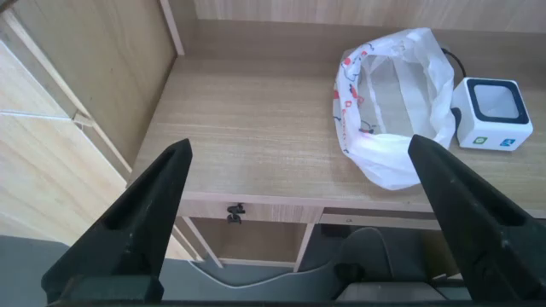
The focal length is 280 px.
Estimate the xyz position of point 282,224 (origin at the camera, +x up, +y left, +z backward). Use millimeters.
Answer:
(-238, -31, -1039)

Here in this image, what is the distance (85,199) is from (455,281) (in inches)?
47.48

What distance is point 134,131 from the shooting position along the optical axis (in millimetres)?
499

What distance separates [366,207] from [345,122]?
5.47 inches

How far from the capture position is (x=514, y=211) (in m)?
0.084

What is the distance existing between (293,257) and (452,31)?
80.9cm

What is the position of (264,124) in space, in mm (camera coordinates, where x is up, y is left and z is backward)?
(65, 17, -516)

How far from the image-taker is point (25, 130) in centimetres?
40.1

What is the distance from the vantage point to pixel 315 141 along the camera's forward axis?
496 mm

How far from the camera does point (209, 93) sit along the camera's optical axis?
1.820ft

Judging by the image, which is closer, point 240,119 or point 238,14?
point 240,119

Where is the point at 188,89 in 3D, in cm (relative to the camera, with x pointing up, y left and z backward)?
(13.9, 17.0, -55.9)

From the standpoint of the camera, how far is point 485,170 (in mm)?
477

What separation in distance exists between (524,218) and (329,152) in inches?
15.98

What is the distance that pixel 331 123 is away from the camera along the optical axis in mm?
521

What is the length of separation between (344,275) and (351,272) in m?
0.032

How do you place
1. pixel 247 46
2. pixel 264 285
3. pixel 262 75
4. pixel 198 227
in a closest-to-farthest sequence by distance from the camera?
1. pixel 262 75
2. pixel 247 46
3. pixel 198 227
4. pixel 264 285

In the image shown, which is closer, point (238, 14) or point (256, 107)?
point (256, 107)

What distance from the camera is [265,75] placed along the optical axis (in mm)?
589

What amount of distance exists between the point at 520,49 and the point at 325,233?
0.822m

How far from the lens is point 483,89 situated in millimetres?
488

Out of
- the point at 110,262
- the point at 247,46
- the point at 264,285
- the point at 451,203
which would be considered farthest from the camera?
the point at 264,285

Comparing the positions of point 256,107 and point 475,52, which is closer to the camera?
point 256,107
